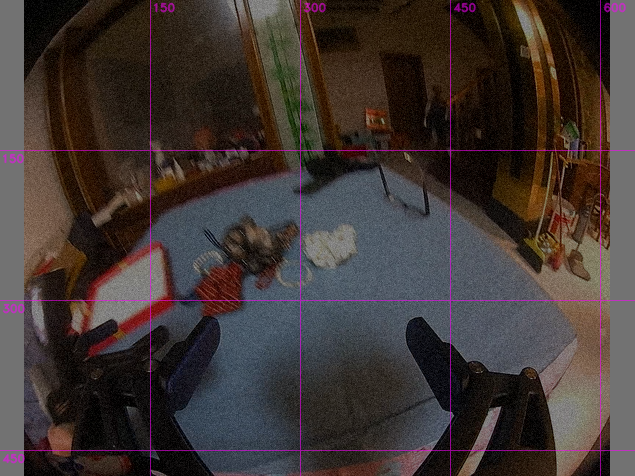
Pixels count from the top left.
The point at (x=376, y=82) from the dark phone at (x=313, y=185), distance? 4272 millimeters
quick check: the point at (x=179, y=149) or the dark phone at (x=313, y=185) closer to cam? The dark phone at (x=313, y=185)
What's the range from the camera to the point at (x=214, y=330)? 100 millimeters
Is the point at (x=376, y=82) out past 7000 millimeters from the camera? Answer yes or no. No
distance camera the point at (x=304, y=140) 1024 millimeters
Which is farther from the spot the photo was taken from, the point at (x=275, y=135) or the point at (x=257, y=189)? The point at (x=275, y=135)
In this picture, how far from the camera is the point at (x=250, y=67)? 673 millimeters
